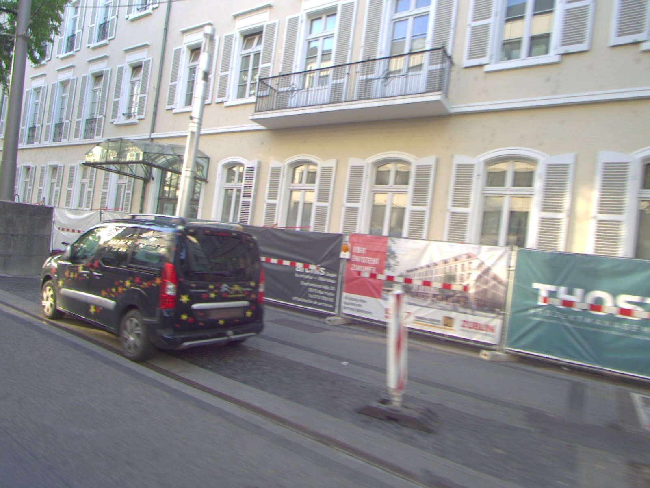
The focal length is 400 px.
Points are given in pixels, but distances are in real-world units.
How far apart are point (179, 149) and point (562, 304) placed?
41.3 ft

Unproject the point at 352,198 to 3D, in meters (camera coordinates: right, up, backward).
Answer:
(0.68, 1.09, -9.97)

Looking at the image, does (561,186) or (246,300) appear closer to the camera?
(246,300)

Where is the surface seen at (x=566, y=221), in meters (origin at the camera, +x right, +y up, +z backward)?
(4.54, 0.41, -7.37)

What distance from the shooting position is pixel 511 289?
7.81 meters

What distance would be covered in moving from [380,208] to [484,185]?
249 cm

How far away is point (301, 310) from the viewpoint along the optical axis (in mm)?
10119

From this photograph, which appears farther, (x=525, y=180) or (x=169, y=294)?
(x=525, y=180)

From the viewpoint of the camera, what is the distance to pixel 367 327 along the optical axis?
8.81 m

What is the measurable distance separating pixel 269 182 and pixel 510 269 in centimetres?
694

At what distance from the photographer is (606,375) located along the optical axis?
6.69 m

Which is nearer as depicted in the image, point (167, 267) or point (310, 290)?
point (167, 267)

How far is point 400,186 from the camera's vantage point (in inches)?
375

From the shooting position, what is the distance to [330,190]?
10.4 meters

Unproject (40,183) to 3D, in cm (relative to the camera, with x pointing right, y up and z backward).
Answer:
(-1377, 279, -2001)

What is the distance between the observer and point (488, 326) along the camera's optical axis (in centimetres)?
732

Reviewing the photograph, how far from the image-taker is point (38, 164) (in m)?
20.4

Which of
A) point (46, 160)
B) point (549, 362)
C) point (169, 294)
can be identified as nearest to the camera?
point (169, 294)

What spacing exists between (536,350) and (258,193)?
8218 millimetres

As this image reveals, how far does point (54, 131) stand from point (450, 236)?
2001cm

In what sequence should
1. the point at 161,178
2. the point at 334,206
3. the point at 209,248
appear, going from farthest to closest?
1. the point at 161,178
2. the point at 334,206
3. the point at 209,248

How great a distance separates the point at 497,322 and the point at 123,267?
6.22 metres

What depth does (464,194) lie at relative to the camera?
845 centimetres
